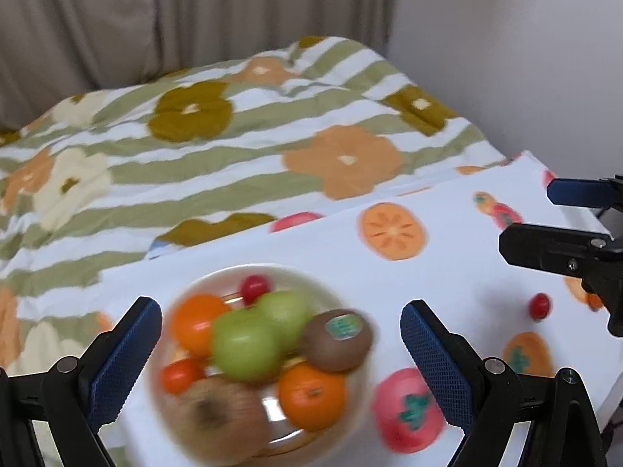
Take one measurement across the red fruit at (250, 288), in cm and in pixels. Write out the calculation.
True size ≈ 3.0 cm
Edges: (241, 296), (267, 277)
Size in the image = √((267 − 241)² + (296 − 277)²) = 32 px
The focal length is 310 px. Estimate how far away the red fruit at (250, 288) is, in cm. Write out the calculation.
Distance = focal length × true size ÷ size in the image = 310 × 3.0 ÷ 32 = 29.1 cm
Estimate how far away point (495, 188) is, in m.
0.396
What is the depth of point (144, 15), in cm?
75.1
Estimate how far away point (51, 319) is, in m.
0.454
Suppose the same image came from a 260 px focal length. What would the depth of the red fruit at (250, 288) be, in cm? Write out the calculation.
Distance = focal length × true size ÷ size in the image = 260 × 3.0 ÷ 32 = 24.4 cm
